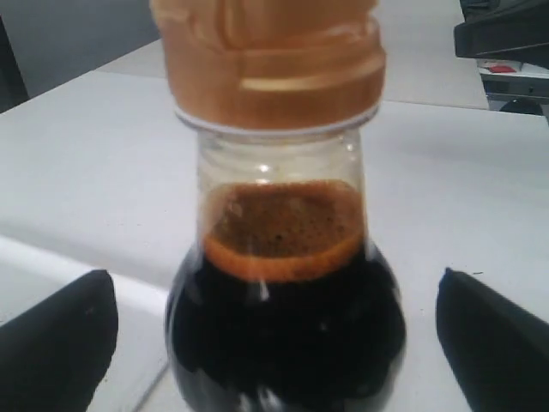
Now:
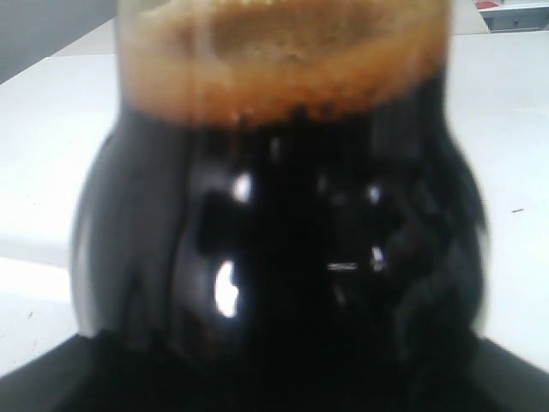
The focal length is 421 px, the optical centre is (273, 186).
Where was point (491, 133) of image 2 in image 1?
[464, 202]
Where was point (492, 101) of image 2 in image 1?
[472, 174]
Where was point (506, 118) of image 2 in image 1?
[480, 191]
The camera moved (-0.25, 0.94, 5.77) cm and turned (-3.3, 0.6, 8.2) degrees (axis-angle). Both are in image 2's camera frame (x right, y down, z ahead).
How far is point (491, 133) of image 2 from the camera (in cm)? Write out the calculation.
In image 1: (464, 202)
Lens distortion: small
With the camera's turn undone = (464, 202) rotated by (3.3, -0.6, -8.2) degrees = (458, 151)
Shift in x = 458 - 491 = -33 px
Pixels from centre = 458 - 273 = 185 px
Depth = (focal length · move right - pixels from centre · move ahead) / shift = (421 · (-0.25) - 185 · 5.77) / (-33) = (-105.25 - 1067.45) / (-33) = -1172.7 / (-33) = 35.5 cm
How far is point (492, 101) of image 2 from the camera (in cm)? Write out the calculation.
In image 1: (472, 174)
Lens distortion: small
With the camera's turn undone = (472, 174) rotated by (3.3, -0.6, -8.2) degrees = (462, 122)
Shift in x = 462 - 492 = -30 px
Pixels from centre = 462 - 273 = 189 px
Depth = (focal length · move right - pixels from centre · move ahead) / shift = (421 · (-0.25) - 189 · 5.77) / (-30) = (-105.25 - 1090.53) / (-30) = -1195.78 / (-30) = 39.9 cm
